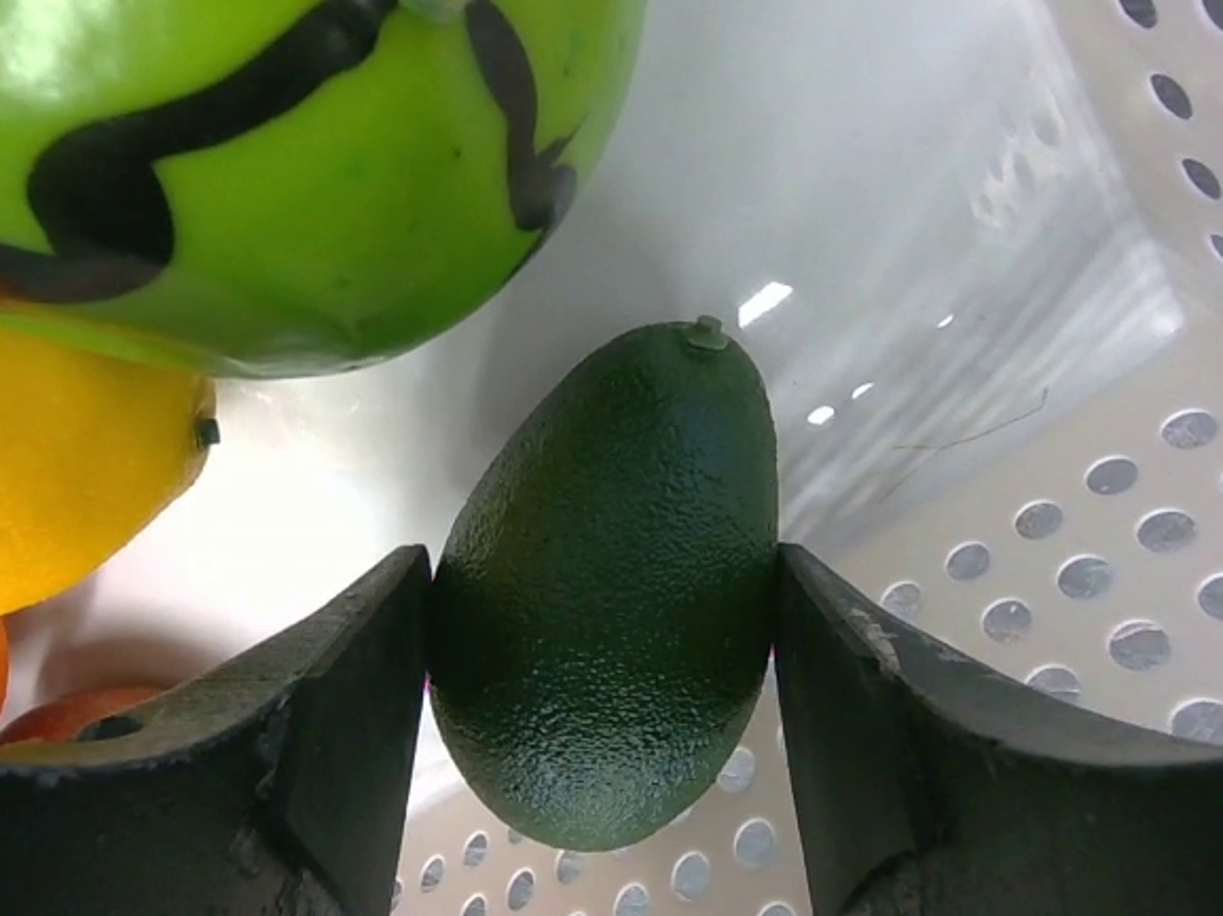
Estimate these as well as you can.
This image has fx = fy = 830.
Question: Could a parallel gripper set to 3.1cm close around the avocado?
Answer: Nope.

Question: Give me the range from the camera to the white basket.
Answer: It's about 14cm away.

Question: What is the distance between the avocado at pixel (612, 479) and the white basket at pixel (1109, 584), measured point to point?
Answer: Best guess: 9cm.

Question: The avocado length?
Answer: It comes to about 8cm.

